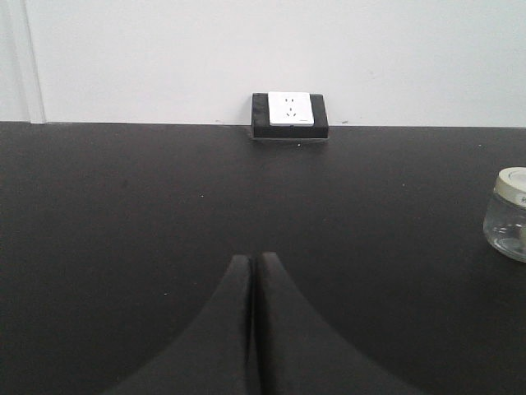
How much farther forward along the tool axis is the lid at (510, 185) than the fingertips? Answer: roughly 26.7 cm
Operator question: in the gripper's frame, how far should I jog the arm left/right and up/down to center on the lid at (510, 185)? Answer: 25.7 cm to the right; 8.2 cm down
